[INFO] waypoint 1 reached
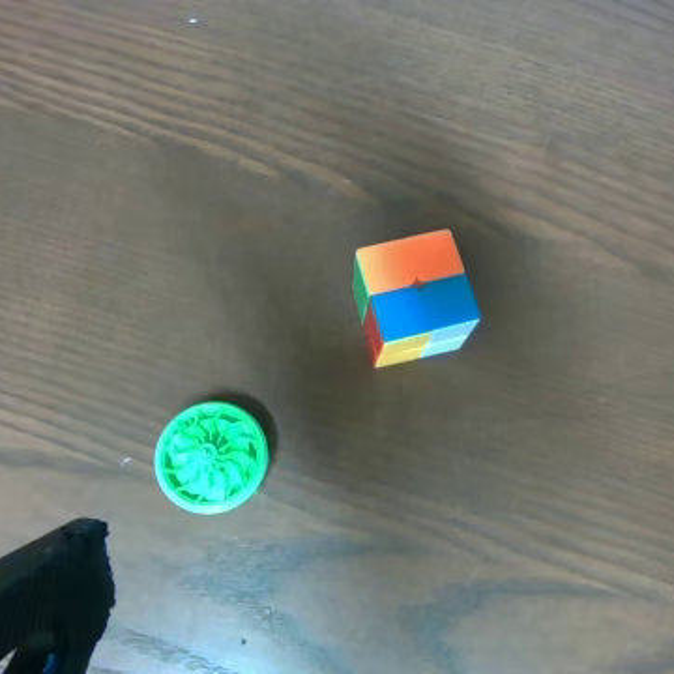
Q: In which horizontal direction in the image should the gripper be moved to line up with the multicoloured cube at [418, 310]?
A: right
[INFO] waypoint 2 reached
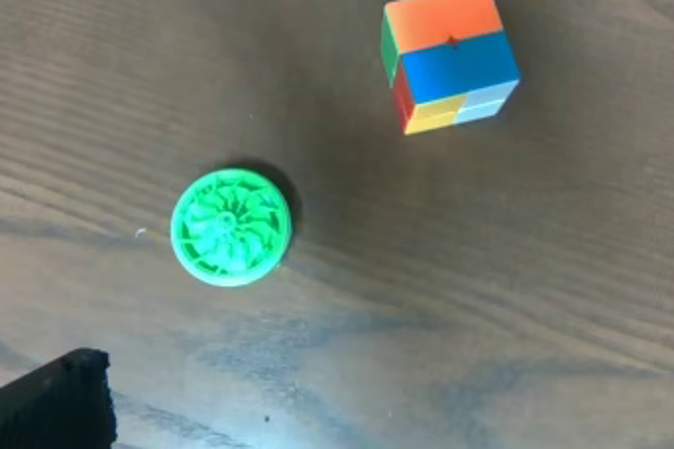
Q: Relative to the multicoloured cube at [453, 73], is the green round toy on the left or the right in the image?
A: left
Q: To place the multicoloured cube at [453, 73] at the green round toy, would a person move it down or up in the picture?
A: down
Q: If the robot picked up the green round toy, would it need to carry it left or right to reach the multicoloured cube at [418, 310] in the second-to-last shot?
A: right
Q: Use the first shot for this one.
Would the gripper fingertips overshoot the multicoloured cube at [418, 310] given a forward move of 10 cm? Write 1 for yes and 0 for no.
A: 0
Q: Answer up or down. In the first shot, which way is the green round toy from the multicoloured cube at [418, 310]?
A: down
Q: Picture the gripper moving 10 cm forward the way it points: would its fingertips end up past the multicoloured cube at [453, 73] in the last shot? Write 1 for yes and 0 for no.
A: 0
